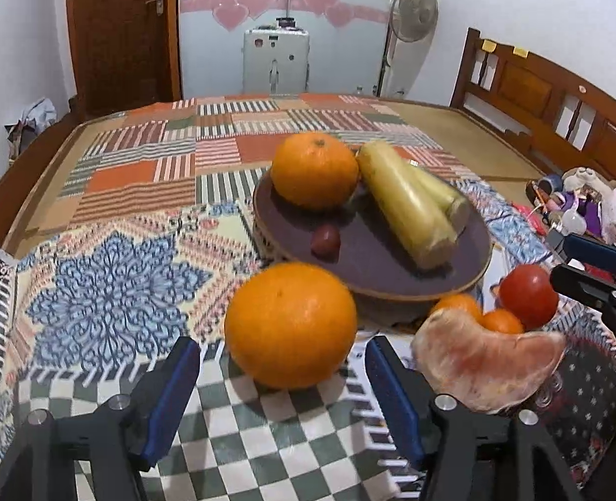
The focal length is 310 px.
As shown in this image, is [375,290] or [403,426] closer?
[403,426]

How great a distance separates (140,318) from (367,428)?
0.481 feet

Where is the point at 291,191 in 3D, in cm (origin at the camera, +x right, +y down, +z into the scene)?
(-1.2, -4.2, 21.8)

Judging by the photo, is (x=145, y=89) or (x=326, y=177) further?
(x=145, y=89)

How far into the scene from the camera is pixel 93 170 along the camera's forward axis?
0.635 meters

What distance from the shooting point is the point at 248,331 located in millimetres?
122

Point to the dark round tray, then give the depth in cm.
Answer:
(382, 261), 20.7 cm

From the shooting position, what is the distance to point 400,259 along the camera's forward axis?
20.9 cm

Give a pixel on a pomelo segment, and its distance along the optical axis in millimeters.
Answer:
[481, 365], 129 millimeters

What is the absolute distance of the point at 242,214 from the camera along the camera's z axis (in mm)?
249

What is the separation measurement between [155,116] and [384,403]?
112.1 cm

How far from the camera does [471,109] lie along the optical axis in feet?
4.568

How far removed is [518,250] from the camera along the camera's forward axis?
10.04 inches

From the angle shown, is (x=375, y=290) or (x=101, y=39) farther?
(x=101, y=39)

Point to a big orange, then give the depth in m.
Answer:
(290, 325), 0.121 m

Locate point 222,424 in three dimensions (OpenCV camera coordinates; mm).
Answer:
(-40, 84, 126)

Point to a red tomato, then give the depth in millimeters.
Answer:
[528,295], 166 millimeters

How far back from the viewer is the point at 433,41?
1.484m

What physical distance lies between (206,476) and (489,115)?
5.760 ft

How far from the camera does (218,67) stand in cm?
166.5

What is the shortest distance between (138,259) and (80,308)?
2.31 inches
